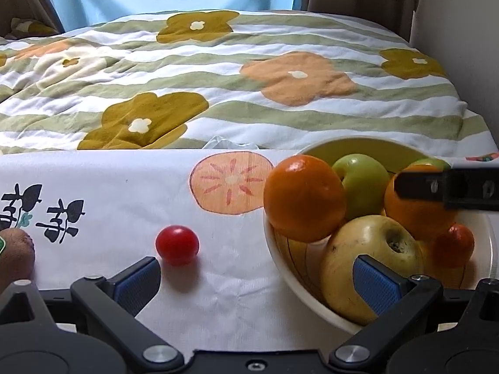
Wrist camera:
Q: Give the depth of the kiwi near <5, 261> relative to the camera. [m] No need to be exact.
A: I'd estimate 0.20 meters.
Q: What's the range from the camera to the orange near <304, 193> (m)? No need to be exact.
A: It's about 0.21 meters away.
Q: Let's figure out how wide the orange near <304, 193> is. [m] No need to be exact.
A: Looks like 0.06 meters.
